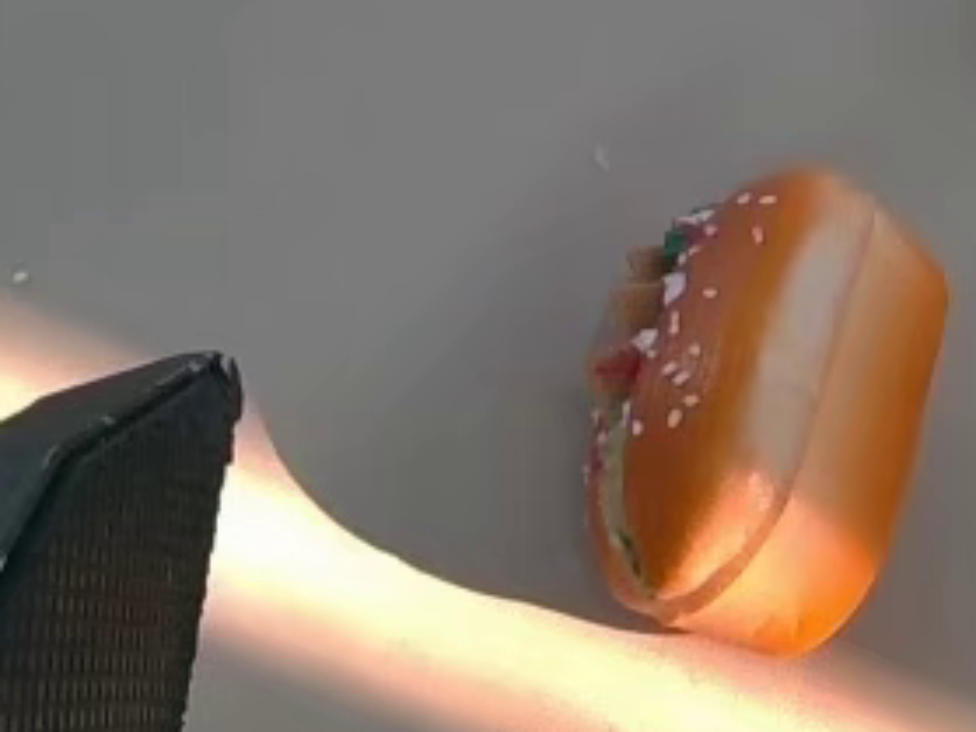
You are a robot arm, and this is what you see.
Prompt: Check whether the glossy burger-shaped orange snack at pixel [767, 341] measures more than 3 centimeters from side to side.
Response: yes

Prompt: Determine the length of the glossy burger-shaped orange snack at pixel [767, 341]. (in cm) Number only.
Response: 7.2

